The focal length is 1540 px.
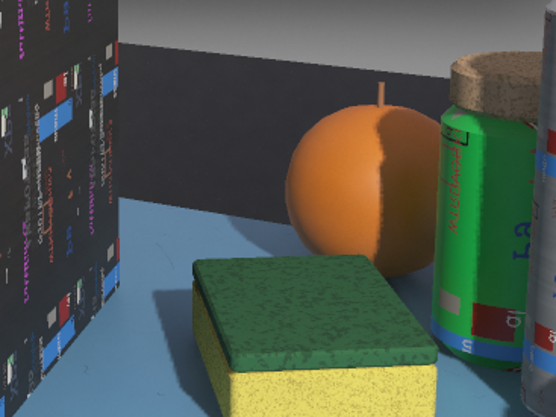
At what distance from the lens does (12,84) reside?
0.462 m

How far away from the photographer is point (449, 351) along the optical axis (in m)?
0.551

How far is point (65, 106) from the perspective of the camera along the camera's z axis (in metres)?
0.520

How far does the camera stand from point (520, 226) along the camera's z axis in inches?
20.19

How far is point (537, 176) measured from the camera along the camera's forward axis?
1.562 ft

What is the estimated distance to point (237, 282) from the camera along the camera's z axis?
1.743 feet

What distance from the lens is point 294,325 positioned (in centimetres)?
49.0

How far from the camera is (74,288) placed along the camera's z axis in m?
0.546
